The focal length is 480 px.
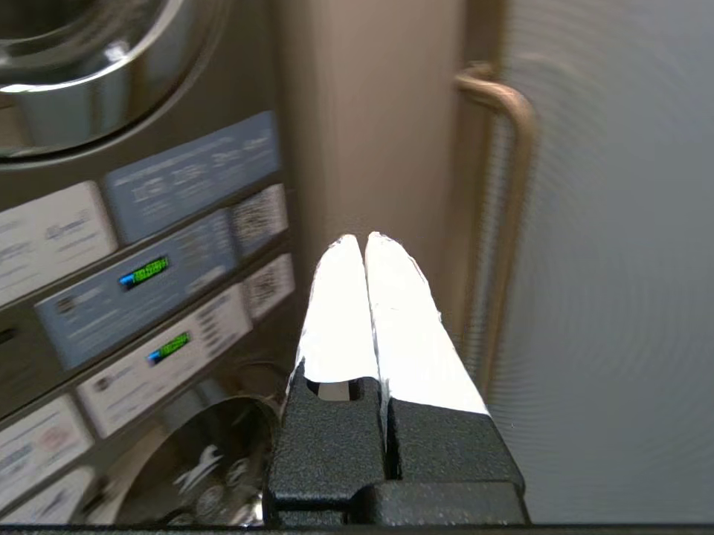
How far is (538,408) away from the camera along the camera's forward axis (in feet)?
2.346

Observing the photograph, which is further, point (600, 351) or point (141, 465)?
point (141, 465)

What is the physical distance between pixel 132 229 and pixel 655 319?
0.635m

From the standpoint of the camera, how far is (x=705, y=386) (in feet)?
1.834

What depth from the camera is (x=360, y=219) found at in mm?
1041

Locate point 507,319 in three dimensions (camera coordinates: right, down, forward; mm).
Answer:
(208, 73, 692)

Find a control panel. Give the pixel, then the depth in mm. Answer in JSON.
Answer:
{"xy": [142, 296], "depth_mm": 648}

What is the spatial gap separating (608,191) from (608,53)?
140mm

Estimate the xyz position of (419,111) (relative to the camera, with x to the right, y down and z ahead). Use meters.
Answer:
(0.136, -0.346, 1.082)

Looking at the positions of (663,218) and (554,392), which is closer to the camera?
(663,218)

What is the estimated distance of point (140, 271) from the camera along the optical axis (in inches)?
24.94

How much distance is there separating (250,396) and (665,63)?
83.5cm

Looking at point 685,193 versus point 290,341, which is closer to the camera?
point 685,193

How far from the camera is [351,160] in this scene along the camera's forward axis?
945 millimetres

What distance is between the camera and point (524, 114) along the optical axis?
0.486 metres

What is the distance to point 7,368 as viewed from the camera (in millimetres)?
527

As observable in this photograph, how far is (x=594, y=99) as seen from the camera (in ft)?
1.702

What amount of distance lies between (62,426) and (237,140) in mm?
464
